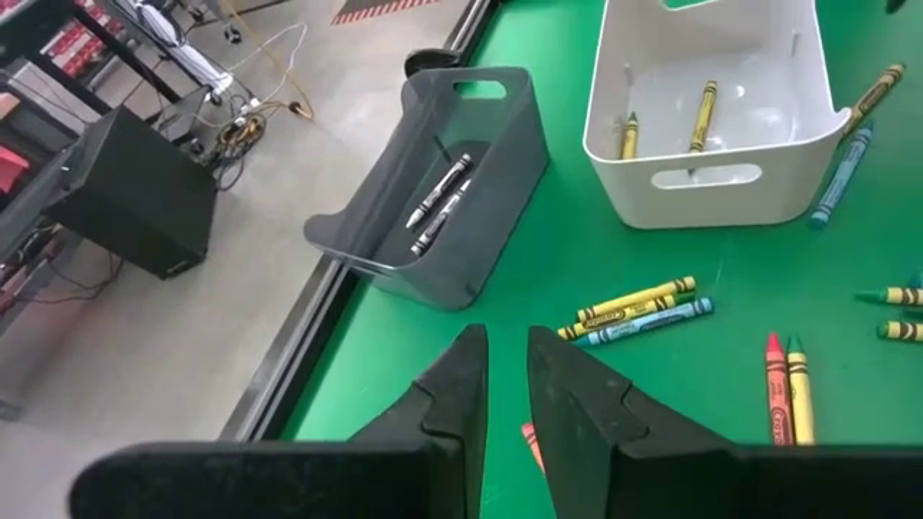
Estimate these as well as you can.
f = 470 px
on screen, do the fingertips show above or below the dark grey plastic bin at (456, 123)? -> In the image, the fingertips are below the dark grey plastic bin at (456, 123).
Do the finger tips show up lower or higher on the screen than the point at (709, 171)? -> In the image, the finger tips appear lower than the point at (709, 171).
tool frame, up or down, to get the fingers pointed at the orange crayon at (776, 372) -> In the gripper's frame, pointing straight at the orange crayon at (776, 372) requires the gripper to move down.
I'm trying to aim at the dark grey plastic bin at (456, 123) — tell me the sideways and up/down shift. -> Translate 0.8 in to the left and 1.1 in up.
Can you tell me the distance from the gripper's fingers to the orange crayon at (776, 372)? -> It measures 8.5 in.
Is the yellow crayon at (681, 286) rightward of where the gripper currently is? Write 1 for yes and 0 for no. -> 1
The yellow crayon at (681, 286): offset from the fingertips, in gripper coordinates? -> The TCP reaches the yellow crayon at (681, 286) after a tool-frame translation of 5.0 in to the right, 2.4 in down and 7.1 in forward.
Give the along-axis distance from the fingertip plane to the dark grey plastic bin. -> 15.1 in.
